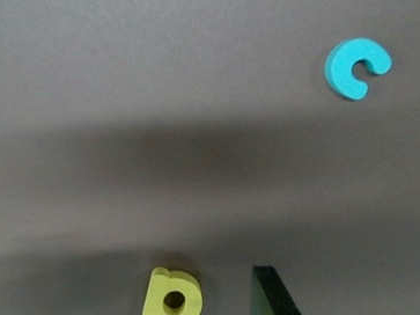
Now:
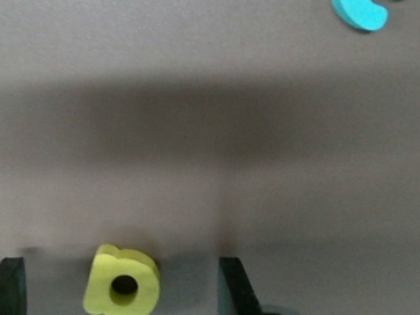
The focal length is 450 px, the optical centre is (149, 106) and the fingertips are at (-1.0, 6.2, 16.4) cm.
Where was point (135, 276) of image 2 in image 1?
[183, 292]
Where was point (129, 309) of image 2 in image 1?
out of view
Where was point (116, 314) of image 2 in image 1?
out of view
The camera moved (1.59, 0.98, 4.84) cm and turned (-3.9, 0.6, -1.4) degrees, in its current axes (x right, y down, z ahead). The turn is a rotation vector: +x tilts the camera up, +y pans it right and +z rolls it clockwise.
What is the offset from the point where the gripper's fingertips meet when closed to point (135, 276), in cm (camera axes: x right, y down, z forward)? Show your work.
Same point in image 1: (183, 292)
Lens distortion: small
Corrected for the turn = (183, 292) rotated by (3.9, -0.6, 1.4) degrees = (173, 258)
Parallax in x = 173 - 135 = 38 px
Pixels from centre = 173 - 149 = 24 px
Depth = (focal length · move right - pixels from centre · move ahead) / parallax = (450 · 1.59 - 24 · 4.84) / 38 = (715.5 - 116.16) / 38 = 599.34 / 38 = 15.8 cm
Right of the camera = (x - centre x) · depth / focal length = (135 - 149) · 15.8 / 450 = -0.5 cm
Down from the camera = (y - centre y) · depth / focal length = (276 - 106) · 15.8 / 450 = 6.0 cm
Offset = (right, down, depth) - fingertips = (-0.5, 6.0, 15.8) - (-1.0, 6.2, 16.4) = (0.5, -0.2, -0.6) cm
Between the fingers? yes
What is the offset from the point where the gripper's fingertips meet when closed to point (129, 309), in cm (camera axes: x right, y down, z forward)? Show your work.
Same point in image 1: out of view, so can't triangulate
Estimated depth ≈ 15.6 cm
Right of the camera = (x - centre x) · depth / focal length = (129 - 149) · 15.6 / 450 = -0.7 cm
Down from the camera = (y - centre y) · depth / focal length = (309 - 106) · 15.6 / 450 = 7.0 cm
Offset = (right, down, depth) - fingertips = (-0.7, 7.0, 15.6) - (-1.0, 6.2, 16.4) = (0.3, 0.8, -0.8) cm
Between the fingers? yes
